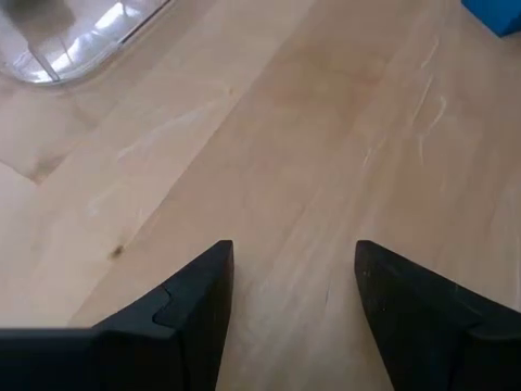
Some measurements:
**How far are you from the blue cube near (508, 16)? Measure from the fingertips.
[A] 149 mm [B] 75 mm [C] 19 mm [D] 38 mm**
A

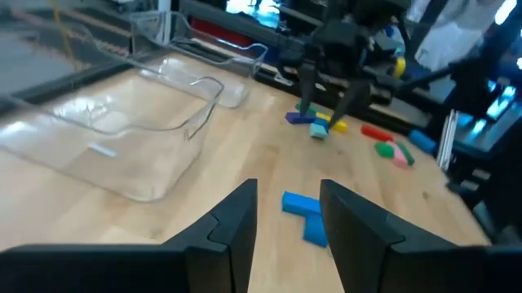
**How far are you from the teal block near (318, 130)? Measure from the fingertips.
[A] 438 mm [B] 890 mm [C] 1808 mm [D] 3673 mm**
A

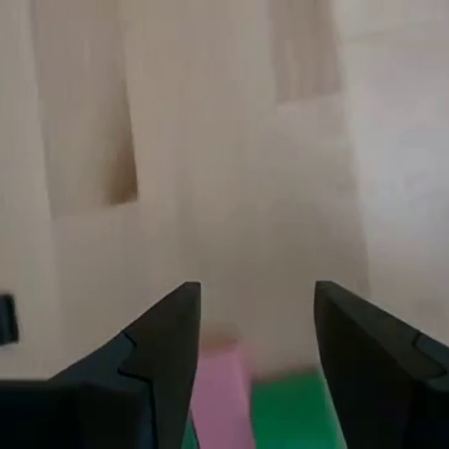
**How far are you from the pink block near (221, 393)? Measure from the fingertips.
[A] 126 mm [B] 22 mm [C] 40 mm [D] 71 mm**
D

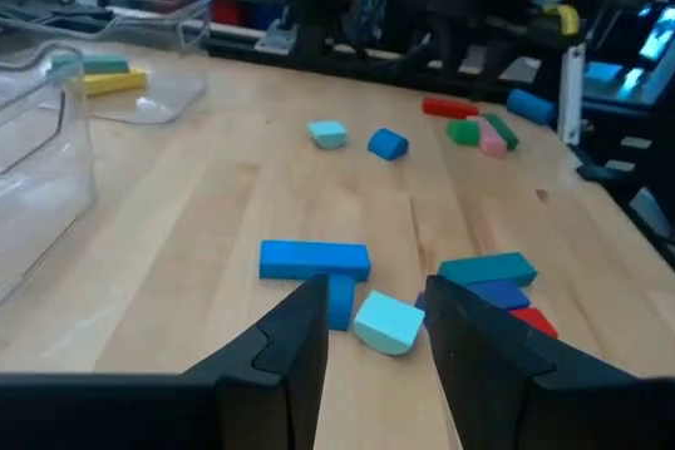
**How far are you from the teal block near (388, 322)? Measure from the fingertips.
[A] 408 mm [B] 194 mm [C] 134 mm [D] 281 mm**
C

